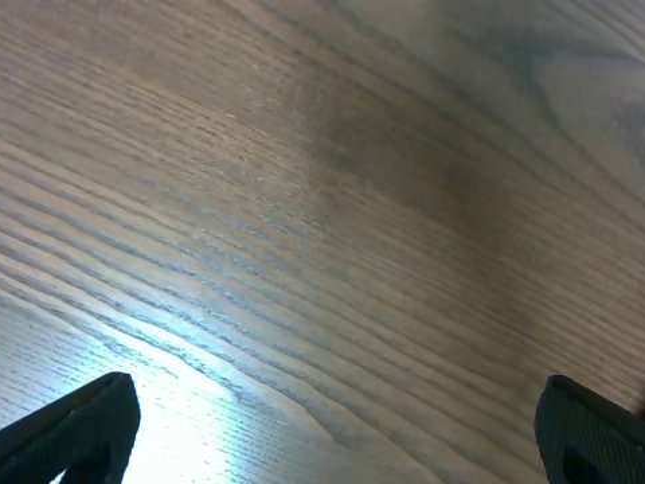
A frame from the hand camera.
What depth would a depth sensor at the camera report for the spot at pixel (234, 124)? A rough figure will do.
approx. 245 millimeters
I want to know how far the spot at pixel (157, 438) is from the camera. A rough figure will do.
approx. 245 millimeters
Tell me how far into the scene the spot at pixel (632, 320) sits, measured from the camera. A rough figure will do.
approx. 268 millimeters
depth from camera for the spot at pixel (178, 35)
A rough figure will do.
approx. 241 millimeters
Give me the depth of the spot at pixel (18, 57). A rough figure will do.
approx. 234 millimeters
